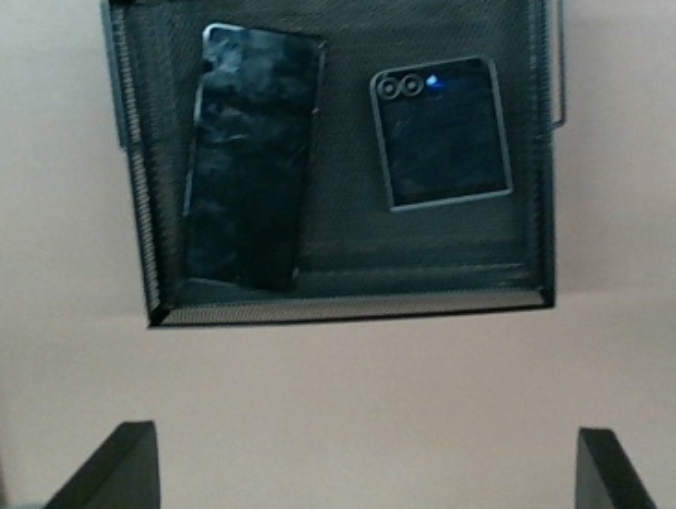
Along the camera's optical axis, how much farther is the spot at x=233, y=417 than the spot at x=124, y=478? 48.7 centimetres
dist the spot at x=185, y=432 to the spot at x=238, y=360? 8.1 centimetres
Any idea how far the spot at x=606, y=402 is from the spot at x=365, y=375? 20.4 centimetres
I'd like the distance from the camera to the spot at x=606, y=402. 59.0 centimetres
